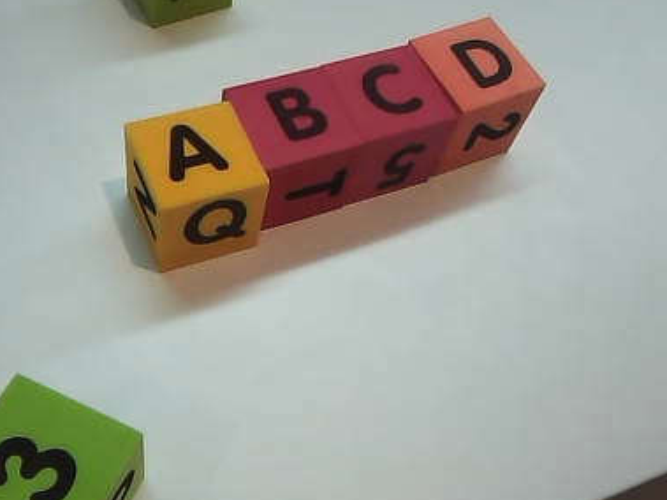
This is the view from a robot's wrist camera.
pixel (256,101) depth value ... 36.9 cm.
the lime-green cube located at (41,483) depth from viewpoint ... 25.8 cm.
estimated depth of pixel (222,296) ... 36.7 cm.
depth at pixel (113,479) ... 26.4 cm.
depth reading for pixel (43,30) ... 43.5 cm.
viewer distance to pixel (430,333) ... 37.8 cm.
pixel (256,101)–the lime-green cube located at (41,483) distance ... 19.4 cm.
